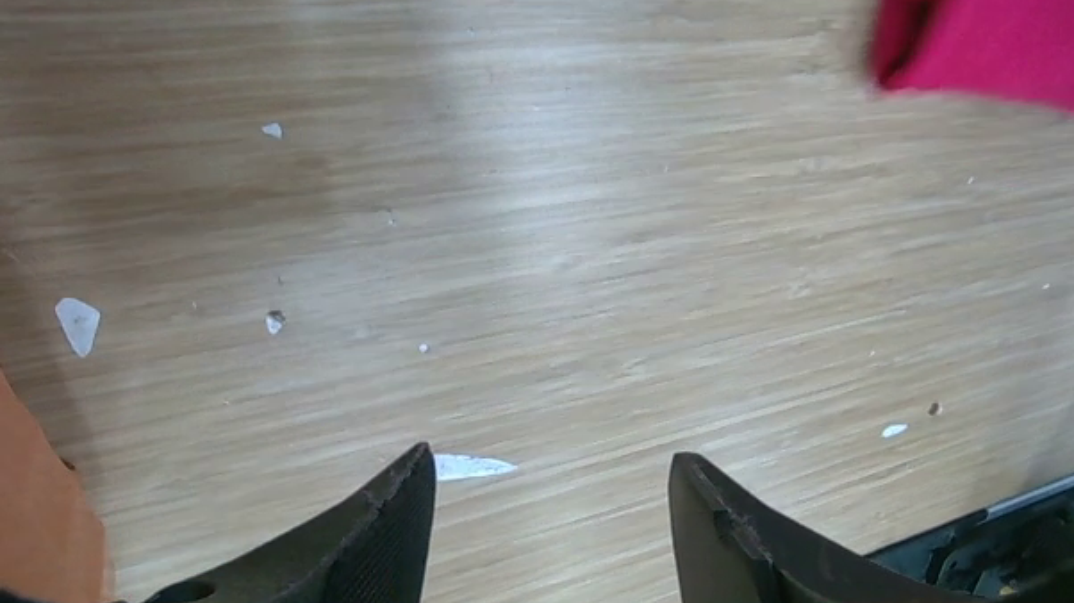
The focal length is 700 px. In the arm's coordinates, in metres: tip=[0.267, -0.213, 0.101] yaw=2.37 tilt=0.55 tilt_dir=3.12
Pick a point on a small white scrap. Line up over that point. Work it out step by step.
Small white scrap: at (77, 316)
Spot straight below the gripper: (443, 306)
Gap right in the image ≈ -0.095 m
Gap up in the image ≈ 0.015 m
Image right, in the arm's axes = (cos(yaw), sin(yaw)) = (cos(2.37), sin(2.37)) = (-0.717, 0.697)
Image up, in the arm's axes = (-sin(yaw), cos(yaw)) = (-0.697, -0.717)
Move = gap right · image right + gap up · image up = -0.095 · (-0.717, 0.697) + 0.015 · (-0.697, -0.717) = (0.058, -0.077) m
New position = tip + move = (0.267, -0.213) + (0.058, -0.077) = (0.325, -0.290) m
Distance to move = √(0.058² + (-0.077)²) = 0.096 m
Lined up before moving (within 0.02 m)? 0.096 ≥ 0.02, so no
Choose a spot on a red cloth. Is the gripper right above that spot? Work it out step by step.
Red cloth: at (1008, 20)
Spot straight below the gripper: (443, 306)
Gap right in the image ≈ 0.199 m
Gap up in the image ≈ 0.079 m
Image right, in the arm's axes = (cos(yaw), sin(yaw)) = (cos(2.37), sin(2.37)) = (-0.717, 0.697)
Image up, in the arm's axes = (-sin(yaw), cos(yaw)) = (-0.697, -0.717)
Move = gap right · image right + gap up · image up = 0.199 · (-0.717, 0.697) + 0.079 · (-0.697, -0.717) = (-0.198, 0.082) m
New position = tip + move = (0.267, -0.213) + (-0.198, 0.082) = (0.069, -0.131) m
Distance to move = √((-0.198)² + 0.082²) = 0.214 m
Lined up (within 0.02 m)? 0.214 ≥ 0.02, so no
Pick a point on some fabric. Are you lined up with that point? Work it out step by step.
Fabric: at (54, 546)
Spot straight below the gripper: (443, 306)
Gap right in the image ≈ -0.101 m
Gap up in the image ≈ -0.013 m
Image right, in the arm's axes = (cos(yaw), sin(yaw)) = (cos(2.37), sin(2.37)) = (-0.717, 0.697)
Image up, in the arm's axes = (-sin(yaw), cos(yaw)) = (-0.697, -0.717)
Move = gap right · image right + gap up · image up = -0.101 · (-0.717, 0.697) + (-0.013) · (-0.697, -0.717) = (0.081, -0.061) m
New position = tip + move = (0.267, -0.213) + (0.081, -0.061) = (0.348, -0.274) m
Distance to move = √(0.081² + (-0.061)²) = 0.101 m
Lined up (within 0.02 m)? 0.101 ≥ 0.02, so no
